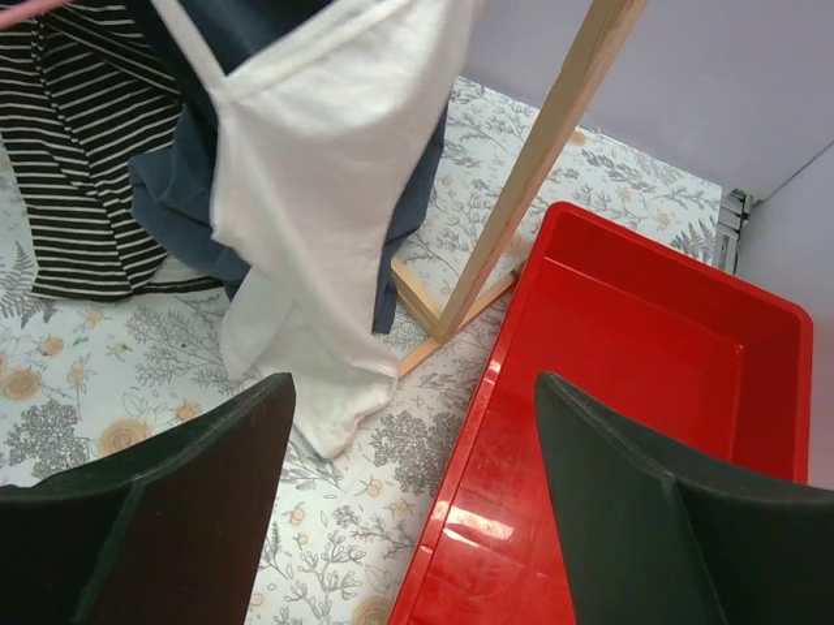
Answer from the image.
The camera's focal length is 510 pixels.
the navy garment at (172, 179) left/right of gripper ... Left
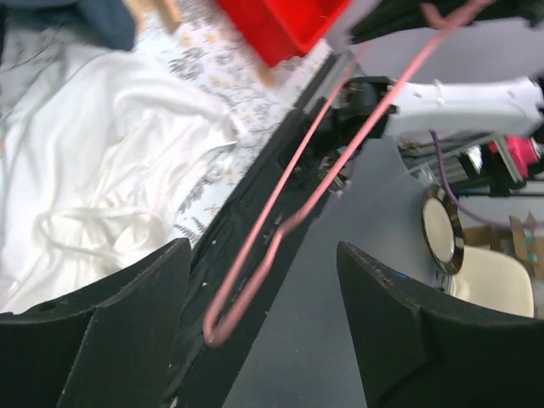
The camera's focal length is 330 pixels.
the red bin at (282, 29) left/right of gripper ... Right
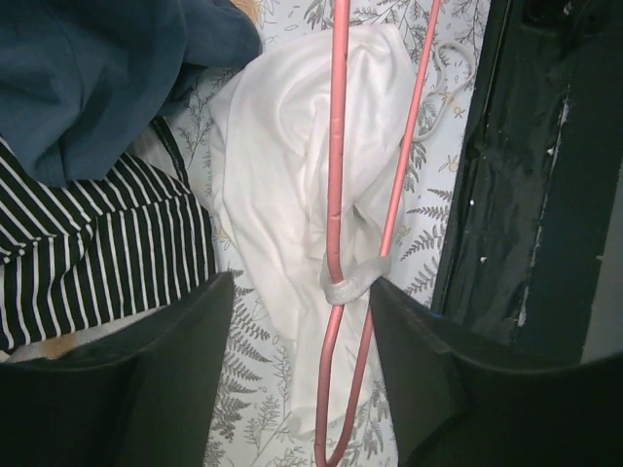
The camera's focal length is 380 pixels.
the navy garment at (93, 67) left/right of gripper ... Left
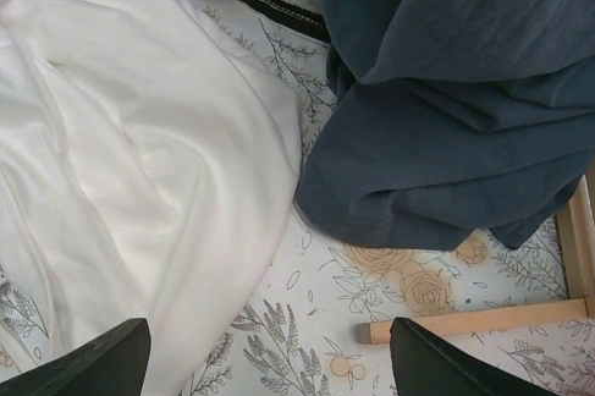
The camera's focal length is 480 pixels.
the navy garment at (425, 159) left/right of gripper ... Right
